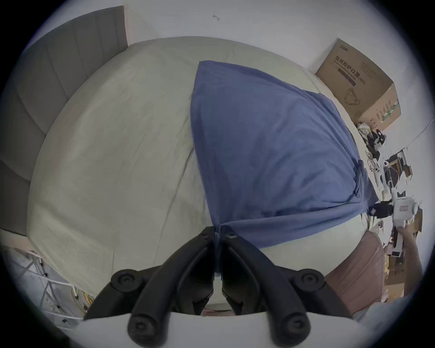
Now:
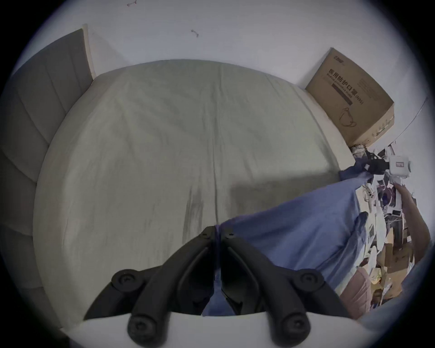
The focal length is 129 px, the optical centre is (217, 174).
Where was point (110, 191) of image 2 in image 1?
[144, 82]
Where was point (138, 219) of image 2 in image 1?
[160, 90]
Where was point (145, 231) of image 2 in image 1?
[163, 95]
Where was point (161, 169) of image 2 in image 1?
[185, 74]
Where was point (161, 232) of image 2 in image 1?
[175, 96]
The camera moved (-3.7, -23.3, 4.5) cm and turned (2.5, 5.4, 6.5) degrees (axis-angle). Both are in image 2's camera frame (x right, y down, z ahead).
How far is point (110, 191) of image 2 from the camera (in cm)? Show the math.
In image 1: (144, 82)
Lens distortion: too large to triangulate
Depth ~ 18.2 cm
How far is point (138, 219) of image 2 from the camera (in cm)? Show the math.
In image 1: (160, 90)
Lens distortion: too large to triangulate
Depth ~ 17.7 cm
